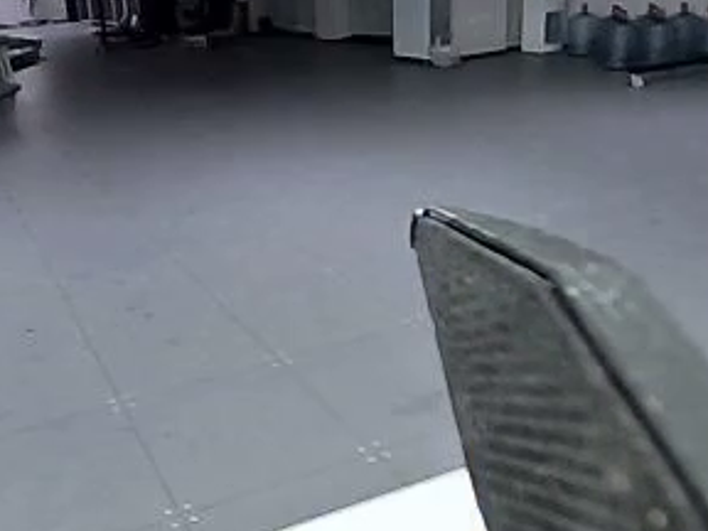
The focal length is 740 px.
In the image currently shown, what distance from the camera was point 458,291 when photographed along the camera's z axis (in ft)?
0.307

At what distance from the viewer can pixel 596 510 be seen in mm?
74

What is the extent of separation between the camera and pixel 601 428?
0.073m

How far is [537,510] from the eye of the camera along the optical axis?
8.2 centimetres

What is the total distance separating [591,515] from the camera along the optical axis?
0.246 ft

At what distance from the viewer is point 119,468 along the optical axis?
150.6 cm
